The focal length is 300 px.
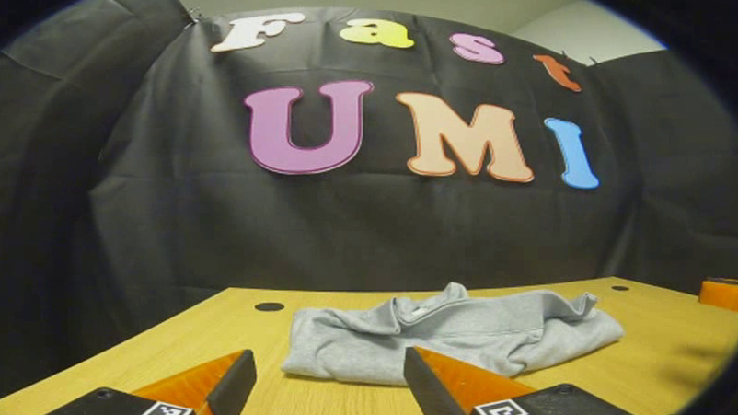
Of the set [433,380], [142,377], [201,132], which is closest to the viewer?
[433,380]

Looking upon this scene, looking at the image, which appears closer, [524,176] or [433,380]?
[433,380]

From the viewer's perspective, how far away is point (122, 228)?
51.9cm

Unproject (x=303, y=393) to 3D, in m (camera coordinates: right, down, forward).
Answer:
(-0.051, 0.177, 0.197)

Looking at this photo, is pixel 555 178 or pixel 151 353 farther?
pixel 555 178

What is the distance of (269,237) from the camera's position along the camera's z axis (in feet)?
1.95

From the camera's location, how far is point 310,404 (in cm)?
18.1

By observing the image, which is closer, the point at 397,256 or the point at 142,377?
the point at 142,377

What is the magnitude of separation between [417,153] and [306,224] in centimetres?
30.6

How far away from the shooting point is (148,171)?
1.837 ft

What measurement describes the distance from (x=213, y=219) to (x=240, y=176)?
12.4 centimetres

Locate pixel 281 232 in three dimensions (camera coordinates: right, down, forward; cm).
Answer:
(-18.5, 5.8, 59.8)

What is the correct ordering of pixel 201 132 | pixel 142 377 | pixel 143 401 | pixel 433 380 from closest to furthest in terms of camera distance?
pixel 143 401 → pixel 433 380 → pixel 142 377 → pixel 201 132

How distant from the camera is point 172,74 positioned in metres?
0.60

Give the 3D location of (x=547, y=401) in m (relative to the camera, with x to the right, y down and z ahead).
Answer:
(0.060, 0.065, 0.060)

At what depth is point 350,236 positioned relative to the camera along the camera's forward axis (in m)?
0.62

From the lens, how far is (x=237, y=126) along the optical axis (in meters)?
0.61

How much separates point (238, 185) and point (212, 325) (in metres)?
0.35

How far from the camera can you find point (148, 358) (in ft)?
0.68

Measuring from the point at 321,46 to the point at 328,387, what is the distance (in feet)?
2.70

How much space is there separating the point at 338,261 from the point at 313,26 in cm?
74.0

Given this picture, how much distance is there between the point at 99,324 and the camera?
0.44 m

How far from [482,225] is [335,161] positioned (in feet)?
1.24
